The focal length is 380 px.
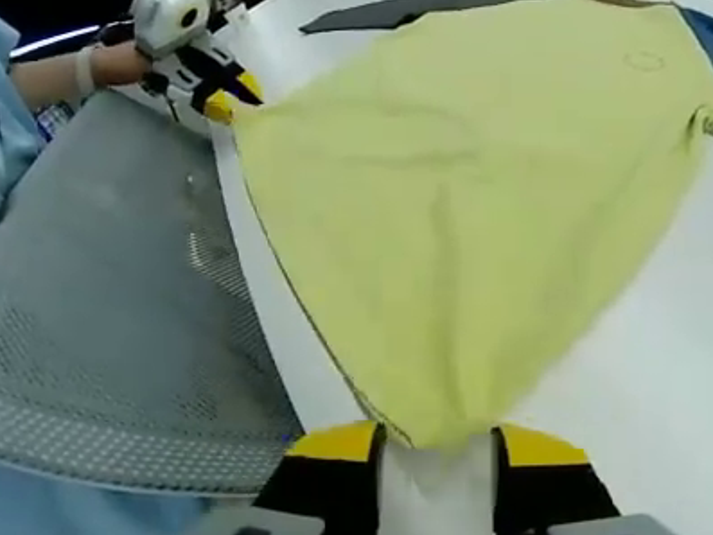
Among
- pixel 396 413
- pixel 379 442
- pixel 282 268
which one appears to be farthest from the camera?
pixel 282 268

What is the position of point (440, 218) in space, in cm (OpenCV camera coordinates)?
(4.2, -2.4, 18.4)

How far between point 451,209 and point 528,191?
40 millimetres

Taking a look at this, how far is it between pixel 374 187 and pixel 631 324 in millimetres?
157

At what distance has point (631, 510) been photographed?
8.0 cm

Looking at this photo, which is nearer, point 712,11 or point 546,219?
point 546,219

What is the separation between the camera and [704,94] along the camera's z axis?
0.14 meters

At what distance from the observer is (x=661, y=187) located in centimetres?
13.2

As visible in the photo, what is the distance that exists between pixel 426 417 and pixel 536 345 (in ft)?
0.16

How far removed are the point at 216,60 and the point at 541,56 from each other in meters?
0.32

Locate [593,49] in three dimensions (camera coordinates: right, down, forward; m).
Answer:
(0.172, -0.167, 0.210)

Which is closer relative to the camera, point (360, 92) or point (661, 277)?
point (661, 277)

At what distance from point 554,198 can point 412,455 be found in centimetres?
13.1

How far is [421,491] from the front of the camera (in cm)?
11.9

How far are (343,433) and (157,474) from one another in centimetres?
7.2

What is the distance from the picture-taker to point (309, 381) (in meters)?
0.17

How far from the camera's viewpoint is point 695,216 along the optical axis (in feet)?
0.39

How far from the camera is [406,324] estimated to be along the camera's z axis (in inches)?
6.30

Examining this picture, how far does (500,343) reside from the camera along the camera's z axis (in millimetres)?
135

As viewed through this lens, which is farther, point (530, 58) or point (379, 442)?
point (530, 58)

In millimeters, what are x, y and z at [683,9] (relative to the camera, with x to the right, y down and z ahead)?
(270, -227, 176)

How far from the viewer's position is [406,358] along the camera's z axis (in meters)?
0.15

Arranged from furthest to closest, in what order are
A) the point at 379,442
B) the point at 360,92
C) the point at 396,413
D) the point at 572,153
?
1. the point at 360,92
2. the point at 572,153
3. the point at 396,413
4. the point at 379,442
